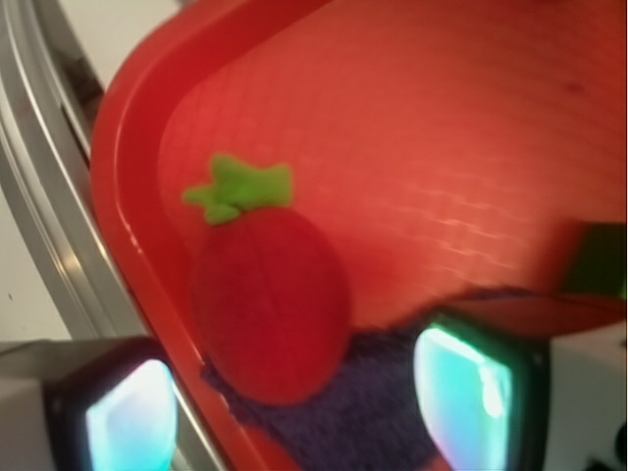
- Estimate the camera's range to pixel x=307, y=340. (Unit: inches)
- 3.0 in.
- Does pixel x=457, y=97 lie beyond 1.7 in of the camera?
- Yes.
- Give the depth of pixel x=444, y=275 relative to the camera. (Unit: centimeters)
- 10.5 cm.
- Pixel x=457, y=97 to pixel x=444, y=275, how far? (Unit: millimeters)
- 59 mm.
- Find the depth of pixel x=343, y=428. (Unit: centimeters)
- 9.8 cm.
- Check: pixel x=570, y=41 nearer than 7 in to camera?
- Yes.
